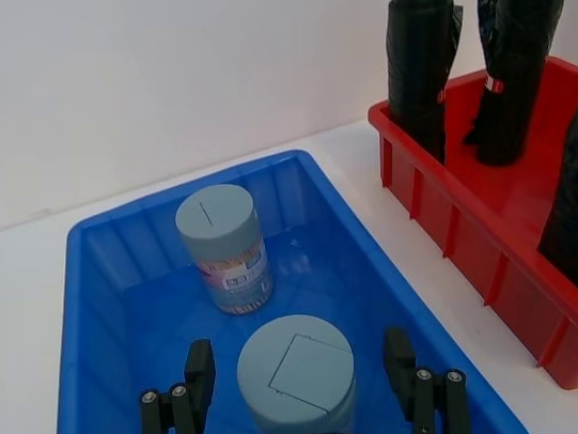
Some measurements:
Prompt: what is distance of the spot at pixel x=576, y=386 to the camera
Response: 9.1 inches.

Prompt: Can you tell me which is farther away, the spot at pixel x=421, y=332 or the blue box at x=109, y=312?
Response: The blue box at x=109, y=312.

Prompt: Can you tell if the spot at pixel x=16, y=406 is more than 8 inches away from the camera? Write 1 for yes and 0 for no.
Response: 1

Prompt: Depth reading at the spot at pixel x=73, y=386?
Response: 7.7 inches.

Prompt: Which is further into the scene, the spot at pixel x=126, y=295 or the spot at pixel x=473, y=125?
Response: The spot at pixel x=473, y=125.

Prompt: How far does the spot at pixel x=511, y=52 lie from the point of view of this shot?
Response: 12.2 inches.

